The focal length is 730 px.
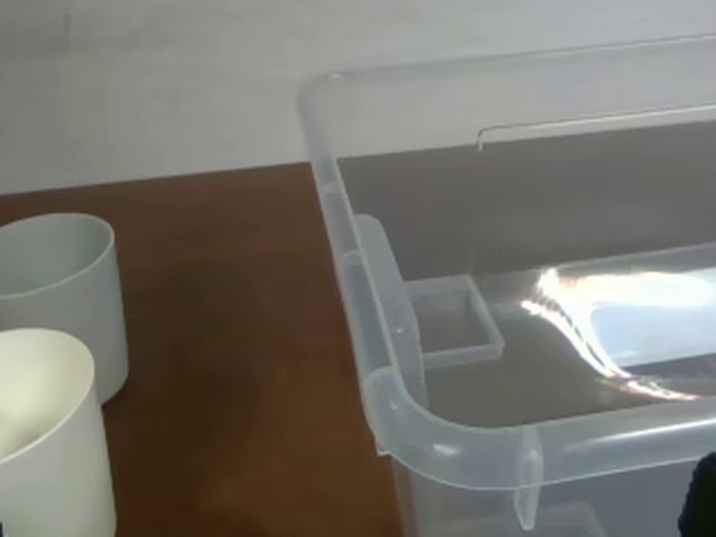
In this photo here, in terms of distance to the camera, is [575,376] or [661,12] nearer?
[575,376]

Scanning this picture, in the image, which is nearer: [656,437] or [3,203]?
[656,437]

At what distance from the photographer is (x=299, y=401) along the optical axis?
370mm

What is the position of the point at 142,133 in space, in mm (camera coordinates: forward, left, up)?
(591, 177, 111)

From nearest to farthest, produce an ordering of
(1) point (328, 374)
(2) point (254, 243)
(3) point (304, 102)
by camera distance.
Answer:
(3) point (304, 102) < (1) point (328, 374) < (2) point (254, 243)

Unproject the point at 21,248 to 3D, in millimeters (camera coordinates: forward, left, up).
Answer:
(367, 171, 10)

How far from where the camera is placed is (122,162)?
602 mm

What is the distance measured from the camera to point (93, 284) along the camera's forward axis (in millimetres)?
337

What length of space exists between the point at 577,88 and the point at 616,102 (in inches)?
0.98

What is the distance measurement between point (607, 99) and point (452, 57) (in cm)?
21.4

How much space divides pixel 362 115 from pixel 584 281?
0.550 ft

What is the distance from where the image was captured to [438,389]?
0.364 m

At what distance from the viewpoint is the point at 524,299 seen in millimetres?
422

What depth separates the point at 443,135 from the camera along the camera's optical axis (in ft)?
1.292

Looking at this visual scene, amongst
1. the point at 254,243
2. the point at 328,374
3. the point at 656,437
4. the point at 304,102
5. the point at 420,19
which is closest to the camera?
the point at 656,437

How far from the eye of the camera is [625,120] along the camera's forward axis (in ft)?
1.332

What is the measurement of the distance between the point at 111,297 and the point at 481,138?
0.692 feet

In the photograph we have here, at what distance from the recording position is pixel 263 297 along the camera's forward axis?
45.0 cm

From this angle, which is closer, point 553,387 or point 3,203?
point 553,387

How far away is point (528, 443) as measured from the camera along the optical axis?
0.154 metres

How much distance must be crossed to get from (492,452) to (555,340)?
25.0cm

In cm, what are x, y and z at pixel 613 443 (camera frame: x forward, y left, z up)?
(15.5, -5.4, -3.7)

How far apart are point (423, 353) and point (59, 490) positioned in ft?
0.637
